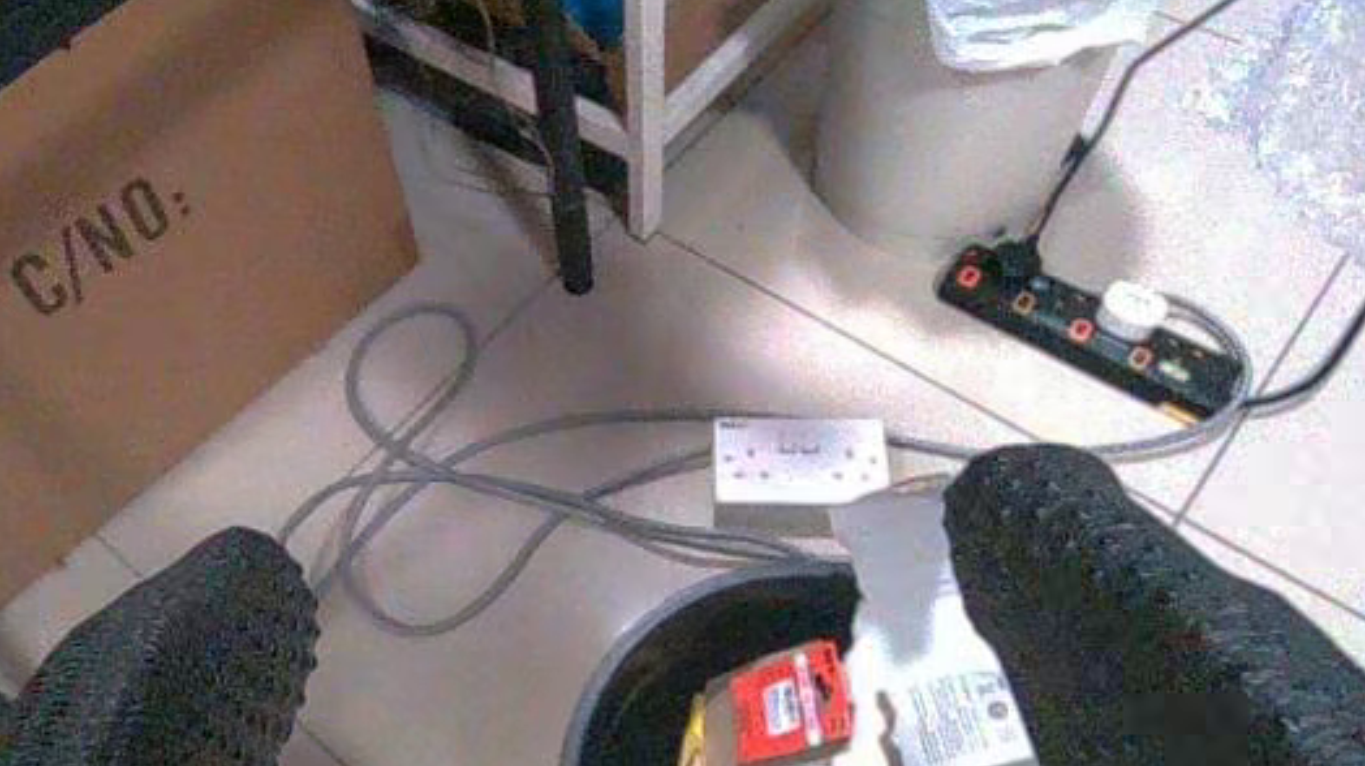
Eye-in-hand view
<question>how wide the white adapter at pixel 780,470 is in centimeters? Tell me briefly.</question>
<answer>9.5 cm, roughly.</answer>
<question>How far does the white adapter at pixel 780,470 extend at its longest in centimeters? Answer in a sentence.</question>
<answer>I'd say 13.9 cm.</answer>
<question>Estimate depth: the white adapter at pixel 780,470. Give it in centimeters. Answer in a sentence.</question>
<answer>The white adapter at pixel 780,470 sits about 86.4 cm away.</answer>
